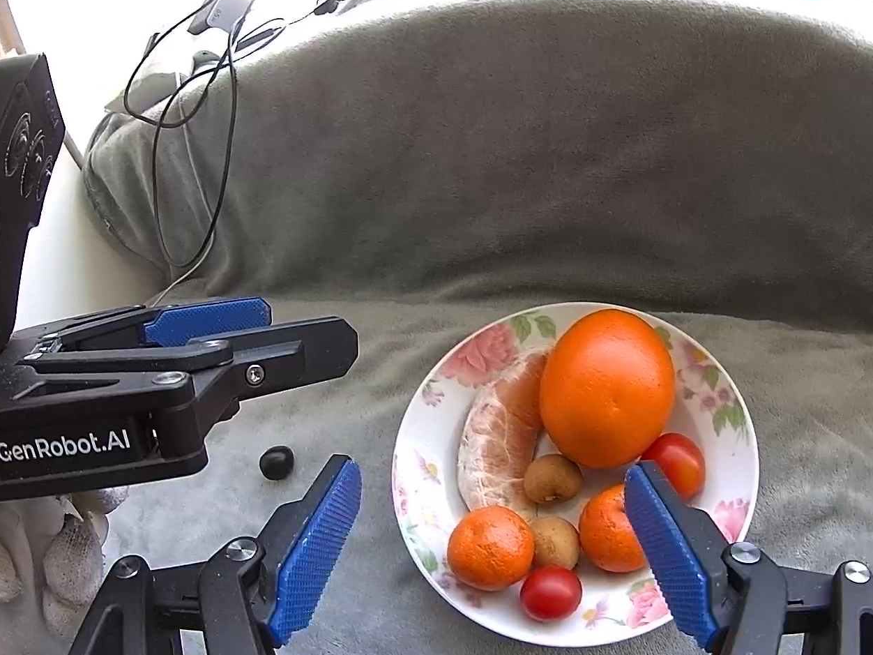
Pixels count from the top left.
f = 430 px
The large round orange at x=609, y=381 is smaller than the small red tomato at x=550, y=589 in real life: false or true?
false
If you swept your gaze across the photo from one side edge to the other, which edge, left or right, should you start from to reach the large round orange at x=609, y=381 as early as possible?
right
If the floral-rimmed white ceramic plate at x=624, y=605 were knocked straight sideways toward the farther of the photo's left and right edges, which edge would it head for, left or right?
left
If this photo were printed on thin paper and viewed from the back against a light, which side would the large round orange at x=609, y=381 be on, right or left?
left
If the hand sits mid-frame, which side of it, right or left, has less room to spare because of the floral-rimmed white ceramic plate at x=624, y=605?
right
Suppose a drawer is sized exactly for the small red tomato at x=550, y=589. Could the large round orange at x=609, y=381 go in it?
no
